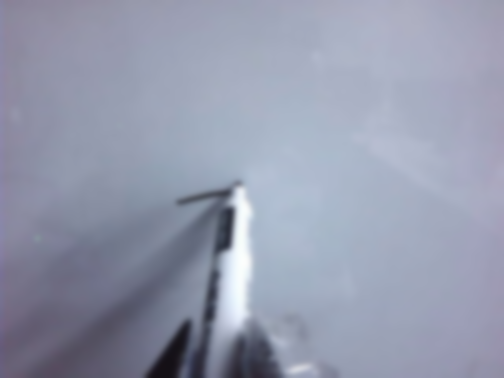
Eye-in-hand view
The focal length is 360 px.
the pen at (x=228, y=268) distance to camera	11.9 centimetres
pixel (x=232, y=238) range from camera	13.1 centimetres
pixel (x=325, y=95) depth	17.6 centimetres
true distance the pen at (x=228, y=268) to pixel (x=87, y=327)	13.8 centimetres
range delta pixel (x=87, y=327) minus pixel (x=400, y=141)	3.0 centimetres
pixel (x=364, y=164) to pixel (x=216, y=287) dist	10.7 centimetres
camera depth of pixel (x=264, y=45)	17.1 centimetres
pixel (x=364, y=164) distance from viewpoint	18.4 centimetres
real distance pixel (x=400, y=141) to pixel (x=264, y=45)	8.2 centimetres
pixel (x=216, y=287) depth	11.4 centimetres
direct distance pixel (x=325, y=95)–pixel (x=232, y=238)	8.9 centimetres
